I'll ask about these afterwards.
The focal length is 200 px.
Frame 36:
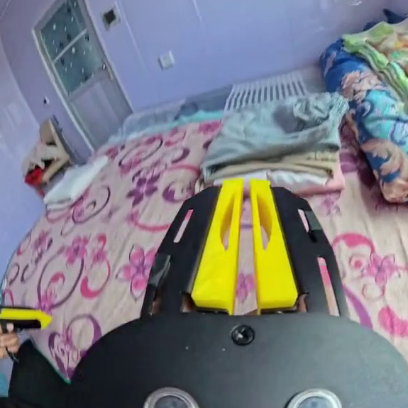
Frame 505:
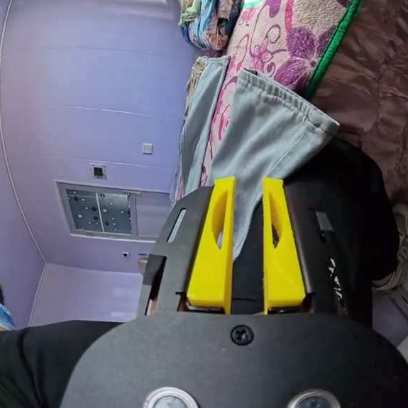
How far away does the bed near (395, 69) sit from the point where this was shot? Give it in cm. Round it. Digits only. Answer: 19
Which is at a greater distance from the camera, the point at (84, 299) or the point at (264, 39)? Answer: point at (84, 299)
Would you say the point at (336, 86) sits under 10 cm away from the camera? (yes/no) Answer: no
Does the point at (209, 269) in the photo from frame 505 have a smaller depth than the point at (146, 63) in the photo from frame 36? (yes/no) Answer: yes
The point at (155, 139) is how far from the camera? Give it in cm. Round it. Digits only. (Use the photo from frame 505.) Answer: 186
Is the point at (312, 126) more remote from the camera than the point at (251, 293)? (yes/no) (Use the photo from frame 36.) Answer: yes
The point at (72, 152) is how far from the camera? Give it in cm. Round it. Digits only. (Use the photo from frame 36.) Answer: 210
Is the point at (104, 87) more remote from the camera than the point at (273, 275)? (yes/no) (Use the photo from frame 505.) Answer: yes
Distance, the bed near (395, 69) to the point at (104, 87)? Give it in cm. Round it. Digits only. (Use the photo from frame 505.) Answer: 196
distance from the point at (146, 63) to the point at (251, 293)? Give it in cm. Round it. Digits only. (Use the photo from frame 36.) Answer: 159
